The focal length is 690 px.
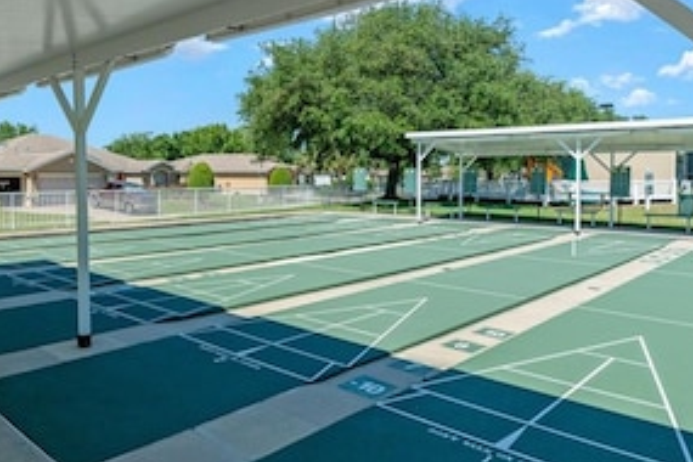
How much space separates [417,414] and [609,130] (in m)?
15.8

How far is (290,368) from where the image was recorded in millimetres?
6857

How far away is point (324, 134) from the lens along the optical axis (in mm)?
35225

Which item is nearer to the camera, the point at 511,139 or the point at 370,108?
the point at 511,139

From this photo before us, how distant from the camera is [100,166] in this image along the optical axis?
144 ft

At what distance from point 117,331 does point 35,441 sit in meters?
3.52

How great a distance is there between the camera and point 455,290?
11550 mm

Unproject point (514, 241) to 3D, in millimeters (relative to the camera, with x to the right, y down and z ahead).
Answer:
(4571, 375, 19423)

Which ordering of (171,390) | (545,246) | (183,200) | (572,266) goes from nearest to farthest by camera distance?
(171,390)
(572,266)
(545,246)
(183,200)

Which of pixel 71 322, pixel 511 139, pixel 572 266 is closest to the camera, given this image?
pixel 71 322

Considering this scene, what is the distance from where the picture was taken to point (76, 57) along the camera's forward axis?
7.45 m

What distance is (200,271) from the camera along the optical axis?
525 inches

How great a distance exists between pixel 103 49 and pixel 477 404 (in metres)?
5.02

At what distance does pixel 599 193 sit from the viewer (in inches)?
1650

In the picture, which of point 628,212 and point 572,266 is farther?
point 628,212

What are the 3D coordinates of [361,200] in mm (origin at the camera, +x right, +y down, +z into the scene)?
(652, -1475, 36509)

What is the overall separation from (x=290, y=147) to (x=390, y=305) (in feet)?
92.3

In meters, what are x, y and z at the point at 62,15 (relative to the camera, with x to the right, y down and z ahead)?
(-2.36, -1.76, 5.71)

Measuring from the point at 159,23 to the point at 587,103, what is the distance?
55272 mm

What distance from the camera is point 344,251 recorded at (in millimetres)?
16581

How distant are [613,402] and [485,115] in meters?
30.9

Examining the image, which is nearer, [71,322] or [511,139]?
[71,322]

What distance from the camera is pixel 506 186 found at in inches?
1581
